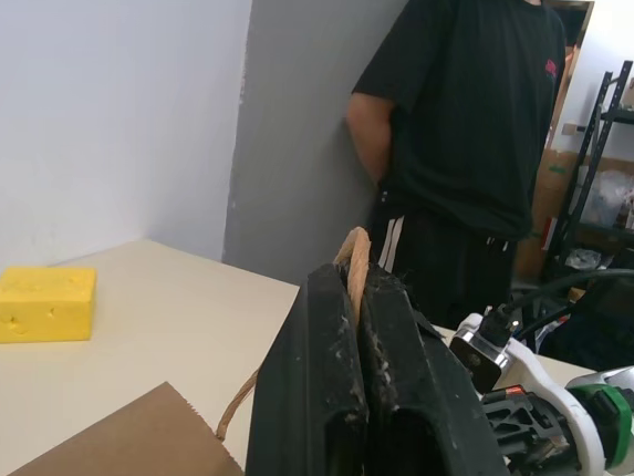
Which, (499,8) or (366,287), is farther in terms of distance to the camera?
(499,8)

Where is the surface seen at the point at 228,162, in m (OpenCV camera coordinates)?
(-0.212, -0.182, 1.043)

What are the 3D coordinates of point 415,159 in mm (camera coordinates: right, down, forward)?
(205, -163, 909)

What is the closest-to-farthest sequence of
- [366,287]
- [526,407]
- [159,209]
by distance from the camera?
[366,287], [526,407], [159,209]

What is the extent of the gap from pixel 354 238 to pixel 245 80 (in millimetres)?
1003

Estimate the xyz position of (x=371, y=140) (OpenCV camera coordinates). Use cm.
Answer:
(11.3, -20.4, 91.0)

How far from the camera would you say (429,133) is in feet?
2.944

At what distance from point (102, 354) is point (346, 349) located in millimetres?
468

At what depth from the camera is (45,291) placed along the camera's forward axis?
47.6 cm

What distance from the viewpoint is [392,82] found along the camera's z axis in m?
0.871

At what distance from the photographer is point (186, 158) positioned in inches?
34.77

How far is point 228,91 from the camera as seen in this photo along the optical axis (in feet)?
3.146

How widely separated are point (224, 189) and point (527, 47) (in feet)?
2.402

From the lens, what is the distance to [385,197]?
3.117 ft

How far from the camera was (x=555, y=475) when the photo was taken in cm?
24.8

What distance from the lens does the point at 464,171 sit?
0.898 meters

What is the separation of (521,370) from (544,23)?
2.964ft

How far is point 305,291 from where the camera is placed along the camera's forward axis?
2.96 inches

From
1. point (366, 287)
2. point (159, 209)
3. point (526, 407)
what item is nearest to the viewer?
point (366, 287)

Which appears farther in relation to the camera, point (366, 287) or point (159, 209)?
point (159, 209)

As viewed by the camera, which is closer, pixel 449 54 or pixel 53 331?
pixel 53 331

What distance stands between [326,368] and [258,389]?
0.038 feet

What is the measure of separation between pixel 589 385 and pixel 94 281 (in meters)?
0.519
